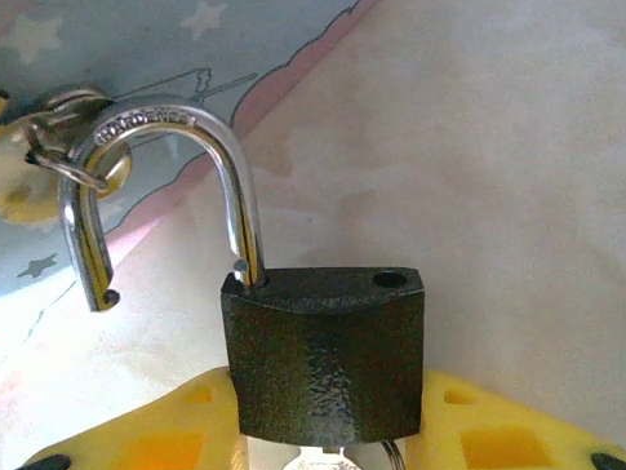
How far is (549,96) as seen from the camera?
8.9 cm

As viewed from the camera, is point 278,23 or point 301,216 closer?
point 278,23

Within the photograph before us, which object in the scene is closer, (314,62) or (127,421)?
(127,421)

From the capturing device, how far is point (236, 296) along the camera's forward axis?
0.08 metres

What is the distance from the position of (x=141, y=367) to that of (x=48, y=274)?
3.0 centimetres

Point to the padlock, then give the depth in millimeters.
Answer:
(324,355), 80 millimeters

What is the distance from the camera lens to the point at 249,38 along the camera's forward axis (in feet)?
0.27

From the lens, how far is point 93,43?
0.06 m

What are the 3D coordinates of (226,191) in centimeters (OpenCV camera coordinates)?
(-1.4, -0.7, 8.0)

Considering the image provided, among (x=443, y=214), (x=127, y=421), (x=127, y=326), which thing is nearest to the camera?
(x=127, y=421)

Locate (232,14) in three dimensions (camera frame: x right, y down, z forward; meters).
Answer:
(-0.012, -0.033, 0.074)

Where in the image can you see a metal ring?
(61,159)

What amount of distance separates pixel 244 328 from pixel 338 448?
0.03 meters

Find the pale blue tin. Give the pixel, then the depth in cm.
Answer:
(163, 12), 6.5 cm

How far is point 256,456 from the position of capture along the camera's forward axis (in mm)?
107

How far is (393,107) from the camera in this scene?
0.10 meters

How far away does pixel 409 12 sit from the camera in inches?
3.79

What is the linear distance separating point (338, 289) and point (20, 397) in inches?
3.62

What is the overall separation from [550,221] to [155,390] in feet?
0.29

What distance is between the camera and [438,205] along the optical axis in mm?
95
